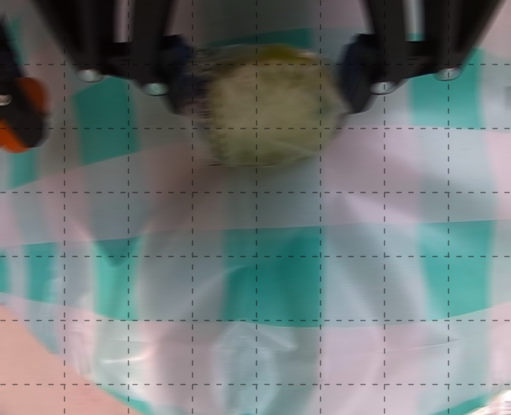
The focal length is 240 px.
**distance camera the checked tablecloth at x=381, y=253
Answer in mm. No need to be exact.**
101mm

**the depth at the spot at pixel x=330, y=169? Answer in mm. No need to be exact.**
118mm

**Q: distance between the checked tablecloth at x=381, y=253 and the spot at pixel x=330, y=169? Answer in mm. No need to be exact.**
50mm

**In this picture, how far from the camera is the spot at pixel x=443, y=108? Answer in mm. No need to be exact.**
92mm

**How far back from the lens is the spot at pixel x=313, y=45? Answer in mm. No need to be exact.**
93mm

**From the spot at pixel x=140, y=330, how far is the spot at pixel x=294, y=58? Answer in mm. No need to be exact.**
148mm

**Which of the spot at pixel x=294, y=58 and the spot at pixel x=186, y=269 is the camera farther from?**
the spot at pixel x=186, y=269

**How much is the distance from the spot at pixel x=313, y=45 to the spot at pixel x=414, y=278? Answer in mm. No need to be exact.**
123mm

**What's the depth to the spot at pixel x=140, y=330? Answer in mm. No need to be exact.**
106mm

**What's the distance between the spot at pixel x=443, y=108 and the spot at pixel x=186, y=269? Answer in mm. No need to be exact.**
166mm

